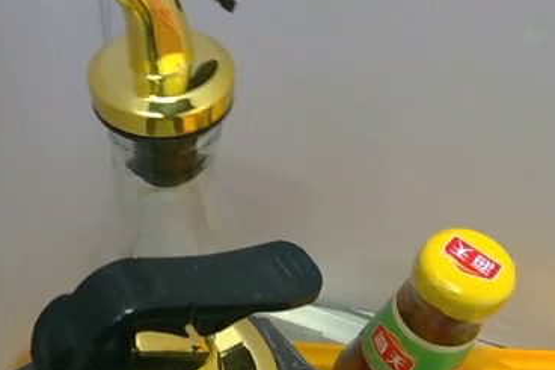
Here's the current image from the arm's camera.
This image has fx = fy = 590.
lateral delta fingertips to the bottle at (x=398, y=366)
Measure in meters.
right 0.081

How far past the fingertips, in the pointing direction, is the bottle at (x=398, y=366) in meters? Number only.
0.035

